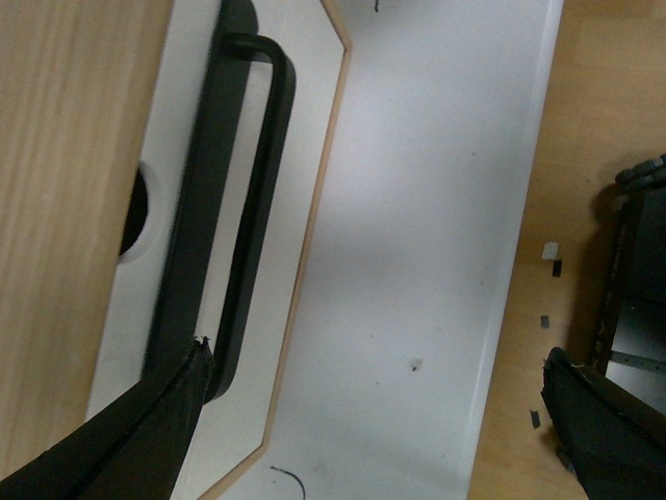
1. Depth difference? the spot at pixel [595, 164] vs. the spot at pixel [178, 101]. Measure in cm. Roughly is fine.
77 centimetres.
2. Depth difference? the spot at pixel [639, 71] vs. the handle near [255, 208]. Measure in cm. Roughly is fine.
74 centimetres.
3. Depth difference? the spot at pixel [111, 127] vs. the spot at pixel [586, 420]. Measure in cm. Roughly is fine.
6 centimetres.
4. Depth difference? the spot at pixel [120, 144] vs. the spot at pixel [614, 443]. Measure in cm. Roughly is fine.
6 centimetres.
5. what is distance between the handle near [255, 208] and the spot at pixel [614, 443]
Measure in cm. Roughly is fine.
15 centimetres.
